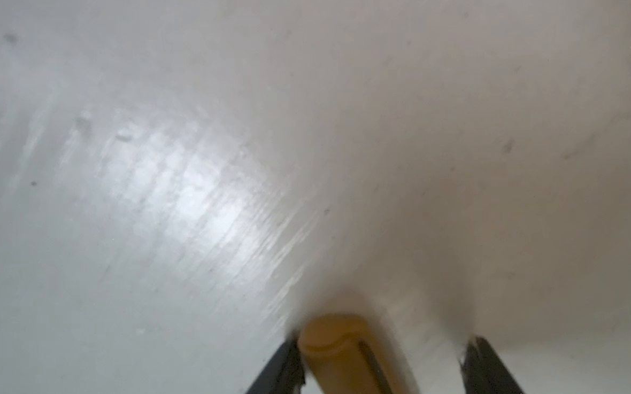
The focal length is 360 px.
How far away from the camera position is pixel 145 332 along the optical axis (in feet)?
0.334

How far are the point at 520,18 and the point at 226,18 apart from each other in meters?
0.054

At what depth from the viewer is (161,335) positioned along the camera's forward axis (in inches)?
4.02

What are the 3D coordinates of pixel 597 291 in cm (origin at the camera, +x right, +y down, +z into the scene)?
(7.5, 2.4, 8.6)

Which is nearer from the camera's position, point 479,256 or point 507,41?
point 507,41

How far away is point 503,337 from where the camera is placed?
0.095 metres

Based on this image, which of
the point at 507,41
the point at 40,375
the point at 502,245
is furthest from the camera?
the point at 40,375

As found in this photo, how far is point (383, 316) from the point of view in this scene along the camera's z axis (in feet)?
0.312

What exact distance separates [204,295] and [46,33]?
5.9 centimetres

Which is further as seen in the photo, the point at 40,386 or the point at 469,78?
the point at 40,386

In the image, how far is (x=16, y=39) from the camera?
0.071 m

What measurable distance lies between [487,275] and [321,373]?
0.046 meters

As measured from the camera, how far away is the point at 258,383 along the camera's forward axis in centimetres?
8.2

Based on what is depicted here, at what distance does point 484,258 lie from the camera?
8.4cm

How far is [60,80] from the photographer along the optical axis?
0.074m

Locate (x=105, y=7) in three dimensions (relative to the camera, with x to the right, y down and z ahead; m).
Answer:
(-0.035, -0.031, 0.067)

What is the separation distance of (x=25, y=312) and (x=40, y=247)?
0.018 meters
